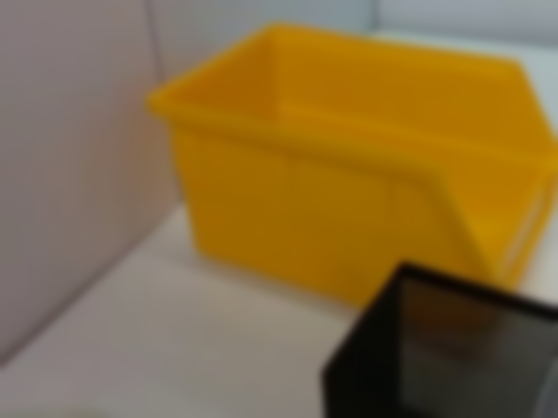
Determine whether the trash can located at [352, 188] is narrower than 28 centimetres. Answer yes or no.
yes
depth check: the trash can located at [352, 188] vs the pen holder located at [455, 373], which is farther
trash can
